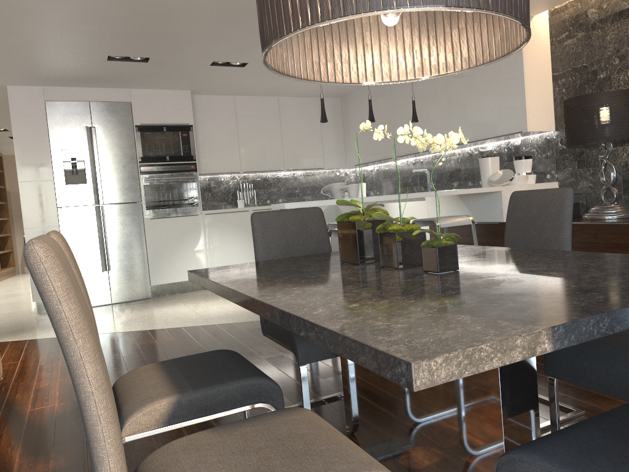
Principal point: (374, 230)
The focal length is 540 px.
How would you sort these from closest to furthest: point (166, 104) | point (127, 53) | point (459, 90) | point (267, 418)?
point (267, 418) → point (127, 53) → point (459, 90) → point (166, 104)

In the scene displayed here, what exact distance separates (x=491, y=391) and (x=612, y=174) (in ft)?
10.9

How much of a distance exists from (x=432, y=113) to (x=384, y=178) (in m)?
1.84

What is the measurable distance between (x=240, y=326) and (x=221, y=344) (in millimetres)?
552

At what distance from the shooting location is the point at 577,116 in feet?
13.2

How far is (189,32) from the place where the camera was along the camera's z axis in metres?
4.57

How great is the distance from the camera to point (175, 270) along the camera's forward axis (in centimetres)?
665

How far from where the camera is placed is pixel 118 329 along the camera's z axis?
190 inches

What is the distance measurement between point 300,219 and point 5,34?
133 inches

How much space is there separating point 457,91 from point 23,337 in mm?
4726

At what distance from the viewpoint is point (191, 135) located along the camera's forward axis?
22.0ft

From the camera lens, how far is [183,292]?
6730 millimetres

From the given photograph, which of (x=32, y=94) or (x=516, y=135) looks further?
(x=32, y=94)

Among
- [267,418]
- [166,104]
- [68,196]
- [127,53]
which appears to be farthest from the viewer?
[166,104]

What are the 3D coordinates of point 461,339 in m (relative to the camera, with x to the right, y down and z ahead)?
(0.13, 0.16, 0.82)

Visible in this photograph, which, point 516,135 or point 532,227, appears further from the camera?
point 516,135

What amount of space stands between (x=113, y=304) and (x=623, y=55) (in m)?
5.84

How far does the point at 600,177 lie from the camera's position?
424 centimetres

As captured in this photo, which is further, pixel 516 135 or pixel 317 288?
pixel 516 135

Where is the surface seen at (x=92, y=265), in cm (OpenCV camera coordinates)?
(-323, 40, 619)

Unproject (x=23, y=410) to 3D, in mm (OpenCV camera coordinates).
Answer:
(-1891, 967, 2910)

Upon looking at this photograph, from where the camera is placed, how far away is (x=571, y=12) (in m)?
4.73

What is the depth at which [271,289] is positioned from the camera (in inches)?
57.3
